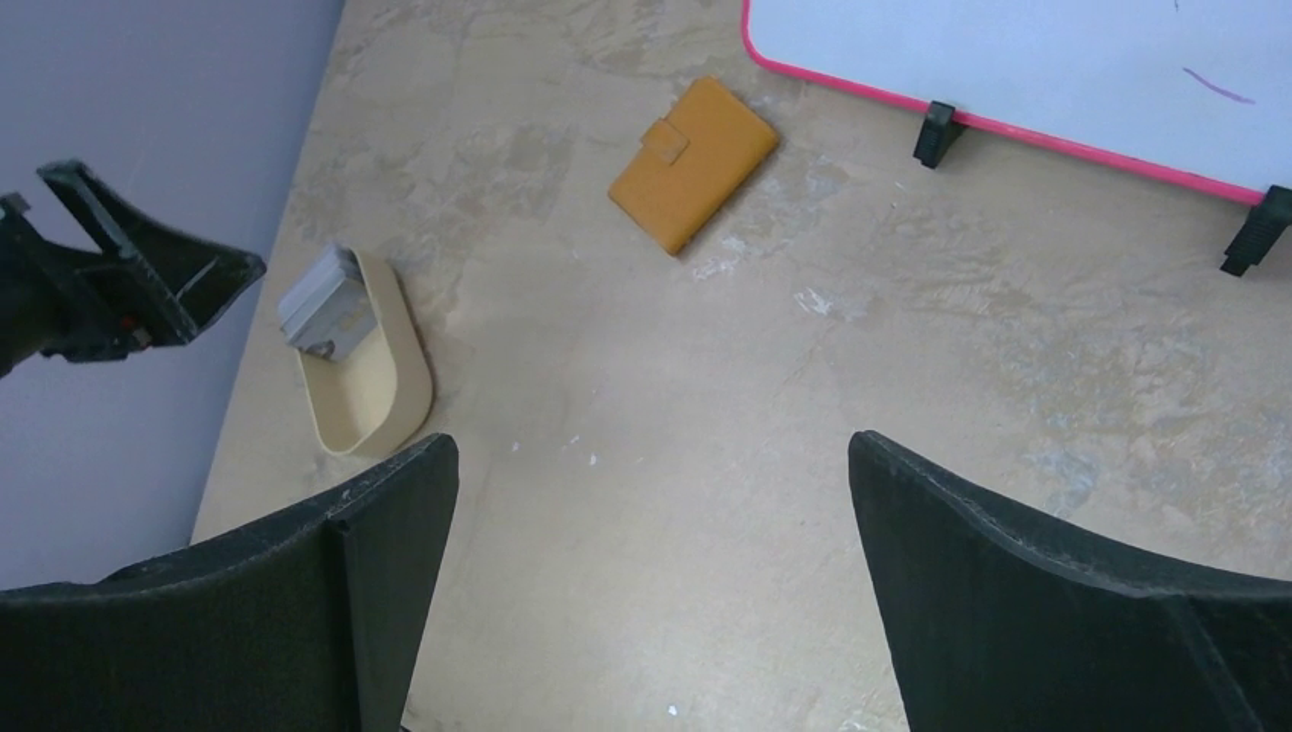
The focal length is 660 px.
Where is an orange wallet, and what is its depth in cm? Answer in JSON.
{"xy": [706, 145], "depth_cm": 43.8}
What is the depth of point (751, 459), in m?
0.401
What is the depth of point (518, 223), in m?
0.536
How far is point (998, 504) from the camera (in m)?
0.099
